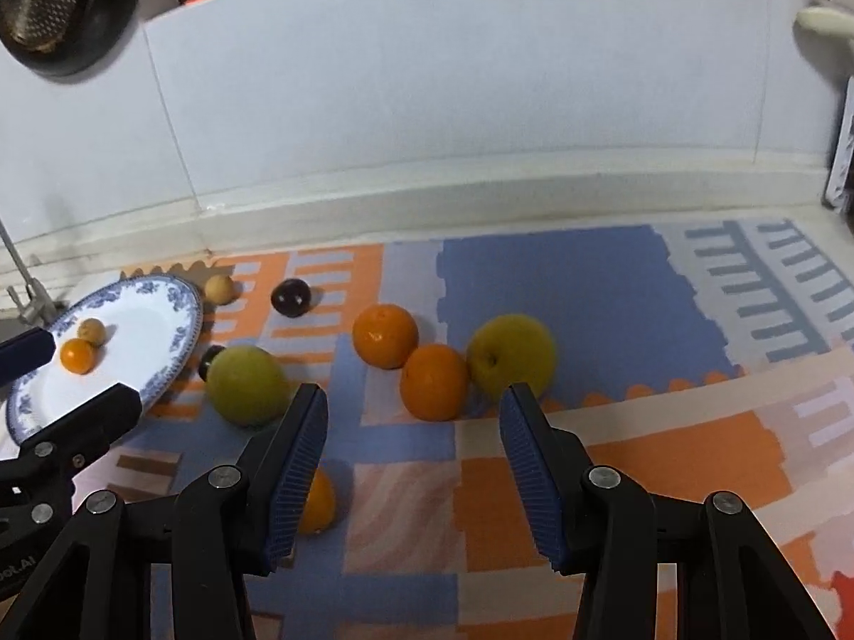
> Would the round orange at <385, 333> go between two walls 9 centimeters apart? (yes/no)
yes
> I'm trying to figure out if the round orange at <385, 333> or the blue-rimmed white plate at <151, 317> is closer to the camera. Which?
the round orange
